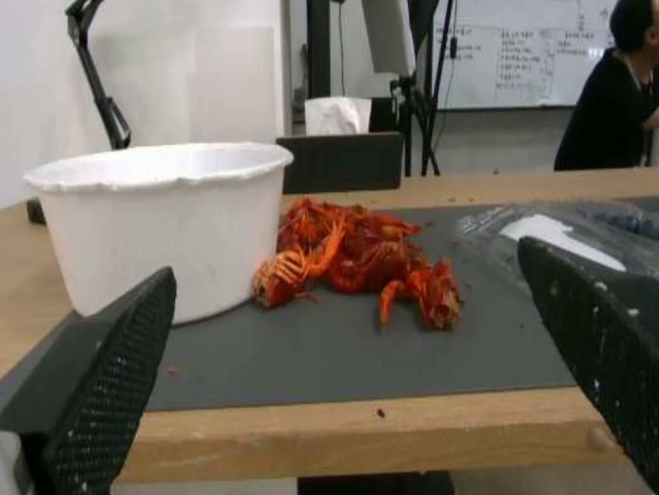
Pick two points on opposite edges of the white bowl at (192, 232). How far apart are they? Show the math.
Real span: about 17.9 cm
Edge pixels: (52, 242), (277, 227)
Apparent span = sqrt((277 - 52)^2 + (242 - 227)^2) = 225 px
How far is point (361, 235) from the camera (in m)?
0.42
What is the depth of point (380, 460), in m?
0.23
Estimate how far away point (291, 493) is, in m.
1.03
